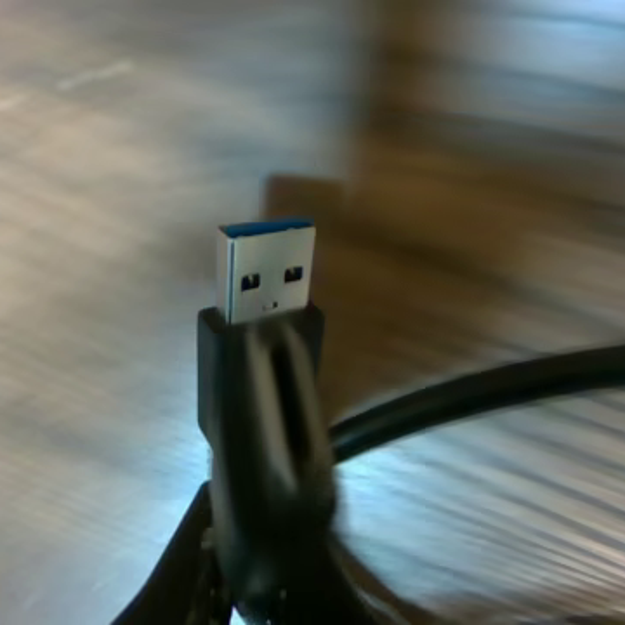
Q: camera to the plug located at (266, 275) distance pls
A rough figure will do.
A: approx. 8 cm
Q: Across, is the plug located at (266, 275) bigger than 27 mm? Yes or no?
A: no
